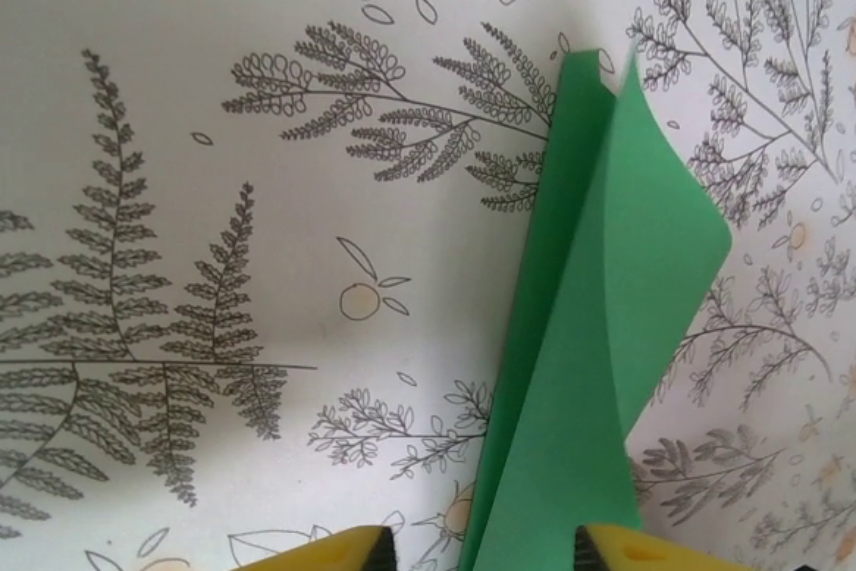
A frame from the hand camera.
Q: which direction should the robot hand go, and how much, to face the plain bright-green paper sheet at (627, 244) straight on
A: 3.7 cm right, 3.0 cm up
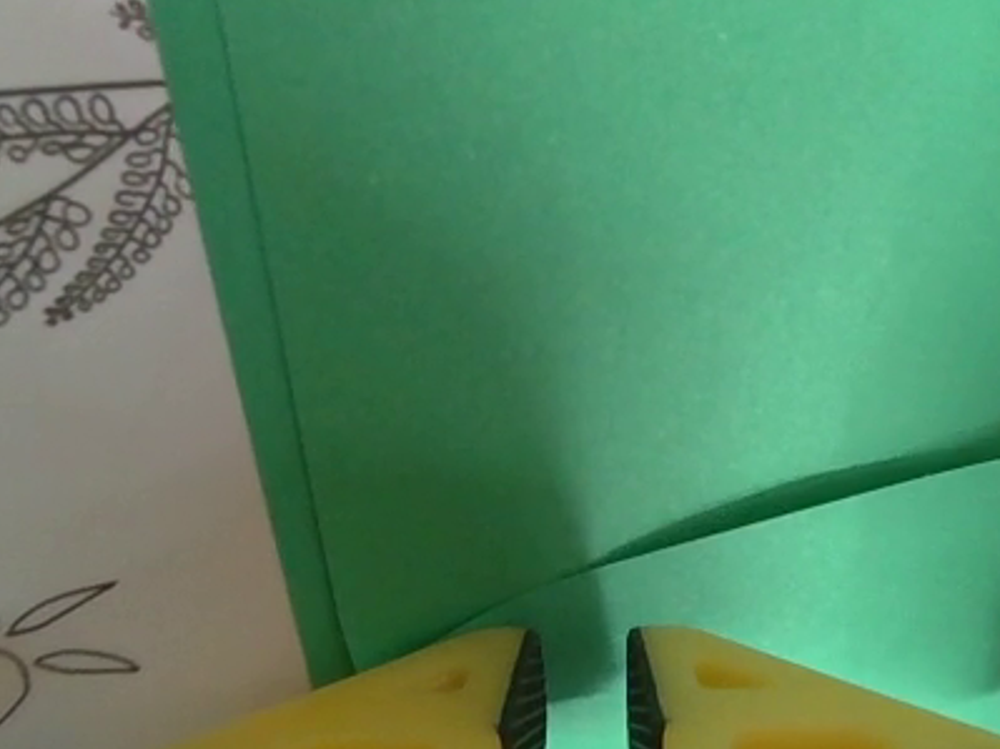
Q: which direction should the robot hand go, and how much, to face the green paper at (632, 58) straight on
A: 0.4 cm right, 5.5 cm up
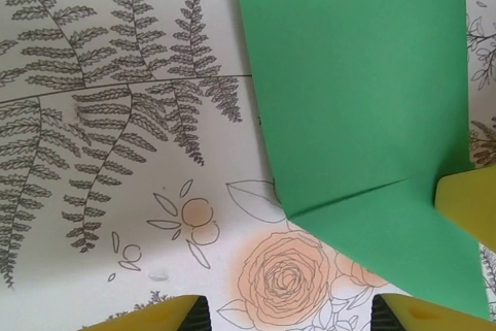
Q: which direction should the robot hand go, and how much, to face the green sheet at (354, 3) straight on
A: 2.4 cm right, 6.1 cm up
